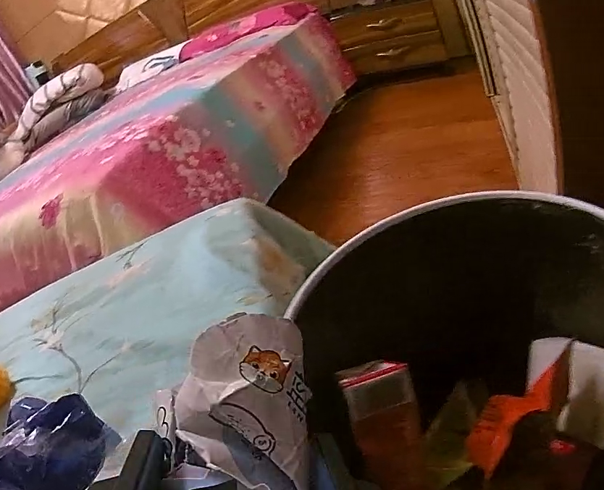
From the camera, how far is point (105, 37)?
7.996ft

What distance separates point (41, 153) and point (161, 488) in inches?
65.82

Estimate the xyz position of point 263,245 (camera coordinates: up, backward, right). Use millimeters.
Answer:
(-1, -345, -29)

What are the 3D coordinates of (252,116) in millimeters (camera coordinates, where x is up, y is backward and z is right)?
(342, -1151, -121)

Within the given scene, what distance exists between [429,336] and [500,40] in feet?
2.787

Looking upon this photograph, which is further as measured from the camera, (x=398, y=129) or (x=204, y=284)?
(x=398, y=129)

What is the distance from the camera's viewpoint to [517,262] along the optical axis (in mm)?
232

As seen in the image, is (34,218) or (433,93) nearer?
(34,218)

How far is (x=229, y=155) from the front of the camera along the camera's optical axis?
1.009 m

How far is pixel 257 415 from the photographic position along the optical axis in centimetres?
10.1

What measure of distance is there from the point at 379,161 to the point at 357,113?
46.2cm

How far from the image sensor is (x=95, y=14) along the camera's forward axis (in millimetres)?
2425

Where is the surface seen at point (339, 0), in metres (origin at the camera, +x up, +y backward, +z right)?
(1.224, -1.992, 0.226)

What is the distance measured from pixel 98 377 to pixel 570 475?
294 millimetres

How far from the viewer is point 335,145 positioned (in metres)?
1.611

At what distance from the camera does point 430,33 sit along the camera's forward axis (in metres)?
1.867

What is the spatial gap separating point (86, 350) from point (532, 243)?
0.304 m

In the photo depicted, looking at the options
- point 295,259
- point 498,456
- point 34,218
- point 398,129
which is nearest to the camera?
point 498,456

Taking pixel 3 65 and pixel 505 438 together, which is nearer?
pixel 505 438

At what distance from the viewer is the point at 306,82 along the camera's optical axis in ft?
5.037

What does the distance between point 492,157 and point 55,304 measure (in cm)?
124.0

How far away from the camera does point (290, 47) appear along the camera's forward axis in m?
1.531

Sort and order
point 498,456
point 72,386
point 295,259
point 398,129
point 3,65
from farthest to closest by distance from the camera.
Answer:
point 3,65, point 398,129, point 295,259, point 72,386, point 498,456
